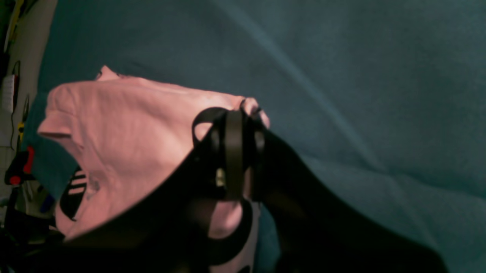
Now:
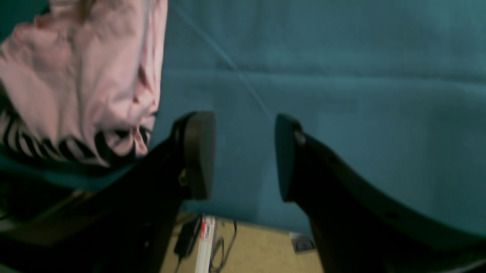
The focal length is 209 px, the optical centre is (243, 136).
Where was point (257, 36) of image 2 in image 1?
[425, 105]
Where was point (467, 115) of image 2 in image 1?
out of view
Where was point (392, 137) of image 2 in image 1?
out of view
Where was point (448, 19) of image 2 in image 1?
out of view
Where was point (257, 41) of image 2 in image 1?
[426, 117]
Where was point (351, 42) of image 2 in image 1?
out of view
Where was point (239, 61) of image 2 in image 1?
[373, 159]
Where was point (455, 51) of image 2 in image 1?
out of view
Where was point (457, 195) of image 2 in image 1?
out of view
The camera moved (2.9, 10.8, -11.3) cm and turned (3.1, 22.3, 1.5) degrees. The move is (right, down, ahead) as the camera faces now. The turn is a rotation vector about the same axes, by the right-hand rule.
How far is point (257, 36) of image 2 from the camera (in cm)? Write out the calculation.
Match in image 1: (425, 105)
Lens distortion: small
With the camera's turn undone = (425, 105) rotated by (-3.1, -22.3, -1.5) degrees = (313, 119)
Disparity in y = 119 − 36 = 83 px
Pixels from centre = 119 − 136 = -17 px
Depth = (focal length × move down − pixels from centre × move ahead) / disparity = (209 × 10.8 − (-17) × (-11.3)) / 83 = (2257.2 − 192.1) / 83 = 2065.1 / 83 = 24.9 cm
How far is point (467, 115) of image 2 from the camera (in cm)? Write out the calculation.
Match in image 1: out of view, so can't triangulate
Depth by eye ≈ 19.4 cm
